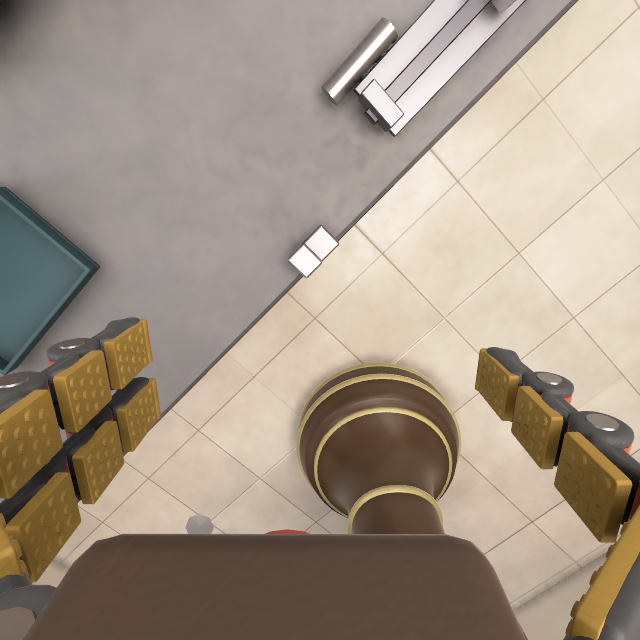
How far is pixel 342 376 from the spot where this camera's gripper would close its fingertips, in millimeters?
1178

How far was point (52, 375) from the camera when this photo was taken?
0.374 ft

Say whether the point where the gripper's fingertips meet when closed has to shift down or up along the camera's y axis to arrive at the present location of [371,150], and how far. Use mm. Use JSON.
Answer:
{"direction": "up", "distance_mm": 220}

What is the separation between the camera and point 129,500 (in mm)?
1568

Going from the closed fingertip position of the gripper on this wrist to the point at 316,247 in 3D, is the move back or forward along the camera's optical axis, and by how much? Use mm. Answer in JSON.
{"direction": "forward", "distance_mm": 334}

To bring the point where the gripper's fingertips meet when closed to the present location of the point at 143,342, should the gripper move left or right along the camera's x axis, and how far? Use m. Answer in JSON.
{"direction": "left", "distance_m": 0.066}

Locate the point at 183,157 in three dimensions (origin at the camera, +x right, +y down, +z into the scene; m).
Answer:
(-0.163, -0.194, 0.482)

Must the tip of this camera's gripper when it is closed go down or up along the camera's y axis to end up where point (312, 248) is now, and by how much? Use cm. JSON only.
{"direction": "up", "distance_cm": 10.8}

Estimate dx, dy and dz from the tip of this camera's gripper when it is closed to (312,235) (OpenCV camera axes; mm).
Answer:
(-7, -124, 330)

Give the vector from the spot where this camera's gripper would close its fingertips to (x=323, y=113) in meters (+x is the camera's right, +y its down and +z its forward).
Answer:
(0.006, -0.258, 0.299)

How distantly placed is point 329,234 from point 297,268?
57 millimetres

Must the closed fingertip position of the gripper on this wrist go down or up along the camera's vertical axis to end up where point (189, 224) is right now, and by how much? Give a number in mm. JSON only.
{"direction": "up", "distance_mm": 139}

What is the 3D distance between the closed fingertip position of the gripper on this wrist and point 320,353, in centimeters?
120.3

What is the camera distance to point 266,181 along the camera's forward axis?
49.1 centimetres

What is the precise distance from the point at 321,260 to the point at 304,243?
0.029 m

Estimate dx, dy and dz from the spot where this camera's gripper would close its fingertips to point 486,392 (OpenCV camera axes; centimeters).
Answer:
(6.7, 0.8, -1.1)

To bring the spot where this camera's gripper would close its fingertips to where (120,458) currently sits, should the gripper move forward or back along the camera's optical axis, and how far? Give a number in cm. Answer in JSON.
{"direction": "back", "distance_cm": 2.8}

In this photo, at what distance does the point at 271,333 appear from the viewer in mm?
1344

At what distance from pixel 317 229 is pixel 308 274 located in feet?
0.183

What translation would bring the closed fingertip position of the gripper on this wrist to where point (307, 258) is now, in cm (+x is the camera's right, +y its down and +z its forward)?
(-1.3, -9.5, 32.8)
